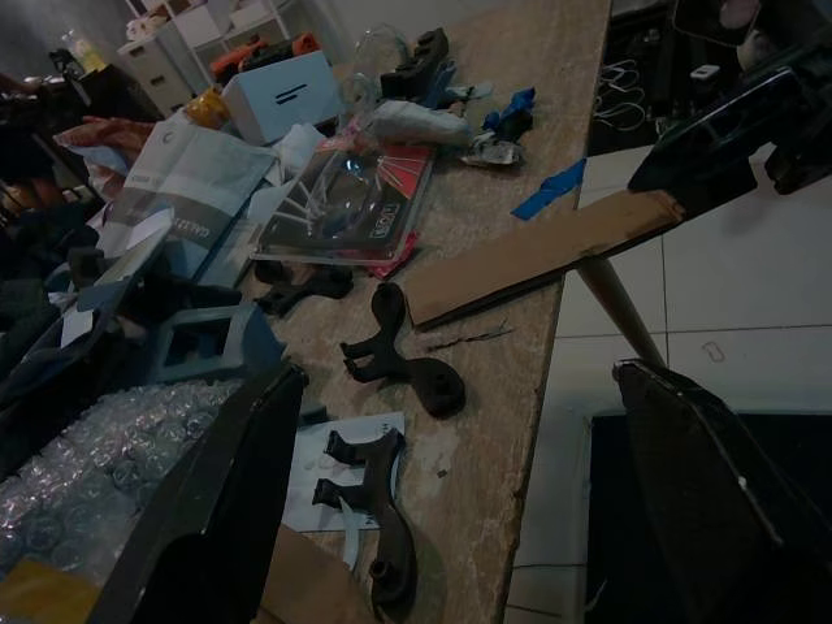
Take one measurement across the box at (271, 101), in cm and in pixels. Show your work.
Actual span ≈ 11.6 cm
Edges: (232, 117), (333, 76)
Span in pixels = √((333 - 232)² + (117 - 76)²) = 109 px
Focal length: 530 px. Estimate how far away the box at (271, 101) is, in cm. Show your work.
Distance from the camera = focal length × actual span / span in pixels = 530 × 11.6 / 109 = 56.4 cm
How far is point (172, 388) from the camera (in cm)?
24.0
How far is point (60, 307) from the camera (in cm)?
30.8
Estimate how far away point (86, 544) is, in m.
0.216
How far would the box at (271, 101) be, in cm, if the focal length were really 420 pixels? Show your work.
Distance from the camera = focal length × actual span / span in pixels = 420 × 11.6 / 109 = 44.7 cm
